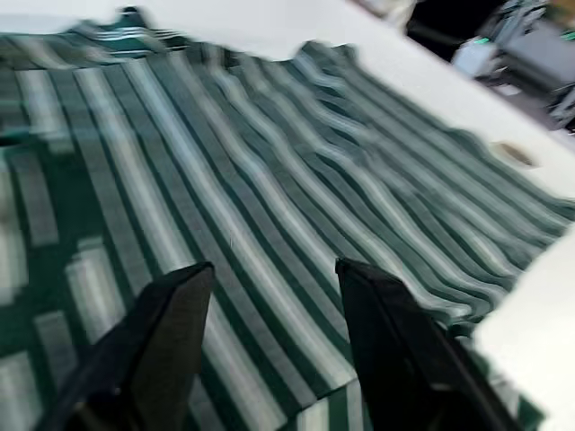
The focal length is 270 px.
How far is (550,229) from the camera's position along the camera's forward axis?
28.4 centimetres

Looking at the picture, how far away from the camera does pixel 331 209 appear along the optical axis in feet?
0.730

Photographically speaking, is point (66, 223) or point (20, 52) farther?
point (20, 52)

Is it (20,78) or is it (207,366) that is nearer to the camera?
(207,366)

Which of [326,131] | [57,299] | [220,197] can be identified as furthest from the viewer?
[326,131]

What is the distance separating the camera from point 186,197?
0.191 meters

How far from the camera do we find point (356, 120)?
30.9cm

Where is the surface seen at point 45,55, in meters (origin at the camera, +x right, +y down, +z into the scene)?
(-0.205, -0.155, 0.228)

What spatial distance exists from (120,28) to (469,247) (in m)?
0.398

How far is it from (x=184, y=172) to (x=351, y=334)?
169 millimetres

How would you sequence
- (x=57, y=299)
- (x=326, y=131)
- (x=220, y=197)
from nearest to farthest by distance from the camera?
(x=57, y=299) → (x=220, y=197) → (x=326, y=131)

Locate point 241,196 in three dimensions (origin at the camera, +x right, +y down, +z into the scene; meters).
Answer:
(-0.033, -0.030, 0.205)

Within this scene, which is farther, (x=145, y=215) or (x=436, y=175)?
(x=436, y=175)

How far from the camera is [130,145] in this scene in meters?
0.203

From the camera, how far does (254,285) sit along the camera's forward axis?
167 mm

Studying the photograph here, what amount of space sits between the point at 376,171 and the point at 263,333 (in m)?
0.192

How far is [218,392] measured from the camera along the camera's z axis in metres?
0.130

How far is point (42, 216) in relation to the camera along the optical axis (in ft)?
0.508

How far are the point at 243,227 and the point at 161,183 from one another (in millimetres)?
65

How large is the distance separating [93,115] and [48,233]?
11.0cm

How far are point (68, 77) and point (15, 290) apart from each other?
192 millimetres

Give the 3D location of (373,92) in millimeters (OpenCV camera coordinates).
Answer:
(116, -189, 360)

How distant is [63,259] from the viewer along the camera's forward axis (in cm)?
14.5
